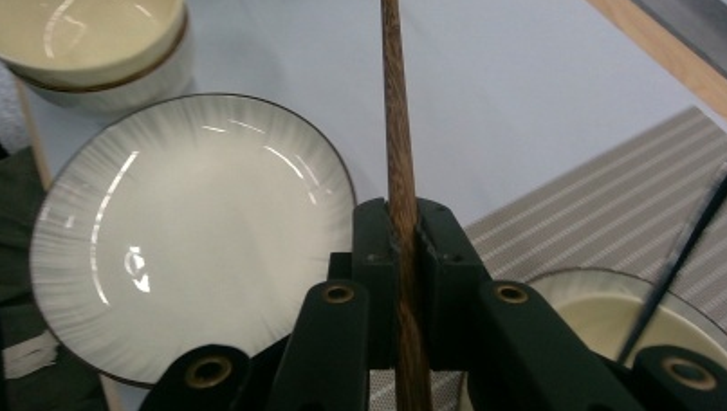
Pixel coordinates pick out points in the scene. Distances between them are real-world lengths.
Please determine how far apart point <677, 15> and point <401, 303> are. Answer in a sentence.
Going straight from point <677, 15> to point <401, 303> covers 1.877 m.
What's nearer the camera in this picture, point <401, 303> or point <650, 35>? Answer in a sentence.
Depth-wise, of point <401, 303> and point <650, 35>, the nearer is point <401, 303>.
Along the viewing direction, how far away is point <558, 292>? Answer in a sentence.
The depth at point <558, 292> is 0.236 m.
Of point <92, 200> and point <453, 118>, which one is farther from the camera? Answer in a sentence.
In this photo, of point <453, 118> and point <92, 200>, the more distant one is point <453, 118>.
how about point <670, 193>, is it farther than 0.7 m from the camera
no
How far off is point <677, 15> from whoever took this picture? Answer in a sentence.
Point <677, 15> lies at roughly 1.412 m from the camera.
